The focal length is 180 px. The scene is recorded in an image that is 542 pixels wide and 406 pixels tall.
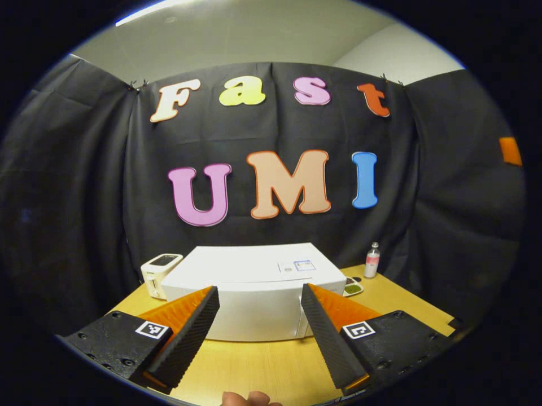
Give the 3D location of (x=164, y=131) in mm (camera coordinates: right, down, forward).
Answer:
(-510, -401, 701)

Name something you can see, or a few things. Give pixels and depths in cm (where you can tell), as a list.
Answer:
- small bottle (372, 260): 60.7 cm
- wooden table (257, 369)
- white microwave oven (254, 290): 29.2 cm

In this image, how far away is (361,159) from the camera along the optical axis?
27.46 inches

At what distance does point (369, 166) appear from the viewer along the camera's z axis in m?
0.699

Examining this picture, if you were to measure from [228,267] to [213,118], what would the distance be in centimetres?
70.9

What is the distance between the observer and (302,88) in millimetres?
707

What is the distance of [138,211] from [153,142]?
1.290ft

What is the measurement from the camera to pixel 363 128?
0.693 metres

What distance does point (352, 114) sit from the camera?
69.7 centimetres

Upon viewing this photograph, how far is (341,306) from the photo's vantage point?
0.106 metres

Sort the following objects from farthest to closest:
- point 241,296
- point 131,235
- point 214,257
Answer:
1. point 131,235
2. point 214,257
3. point 241,296

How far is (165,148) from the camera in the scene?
705 mm

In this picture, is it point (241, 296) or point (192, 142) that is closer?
point (241, 296)

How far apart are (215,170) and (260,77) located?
609mm

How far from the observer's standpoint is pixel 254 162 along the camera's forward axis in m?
0.699

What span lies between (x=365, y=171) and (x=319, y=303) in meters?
0.736

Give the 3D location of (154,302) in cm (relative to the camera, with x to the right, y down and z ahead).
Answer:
(-42.0, 42.1, 46.7)

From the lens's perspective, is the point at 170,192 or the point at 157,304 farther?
the point at 170,192
